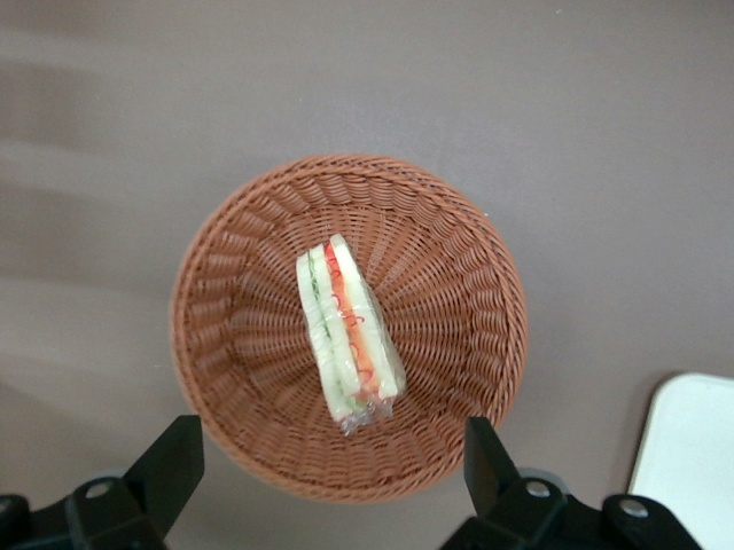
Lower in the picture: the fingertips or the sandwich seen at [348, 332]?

the fingertips

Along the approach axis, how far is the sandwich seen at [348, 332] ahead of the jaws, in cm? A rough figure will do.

about 15 cm

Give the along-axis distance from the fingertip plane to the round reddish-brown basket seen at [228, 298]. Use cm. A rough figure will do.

about 24 cm

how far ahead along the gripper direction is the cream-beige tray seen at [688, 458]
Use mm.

about 233 mm

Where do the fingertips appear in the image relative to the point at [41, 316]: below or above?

below

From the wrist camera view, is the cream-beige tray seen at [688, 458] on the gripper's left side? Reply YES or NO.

NO

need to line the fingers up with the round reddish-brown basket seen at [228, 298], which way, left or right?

left

